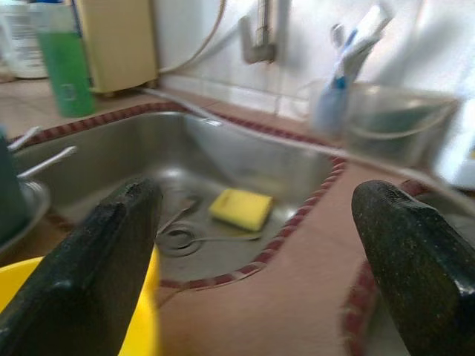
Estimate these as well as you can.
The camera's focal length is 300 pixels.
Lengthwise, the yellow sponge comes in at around 0.101 m.
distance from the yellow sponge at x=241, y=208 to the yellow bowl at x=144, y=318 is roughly 0.405 m
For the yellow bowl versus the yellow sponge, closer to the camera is the yellow bowl.
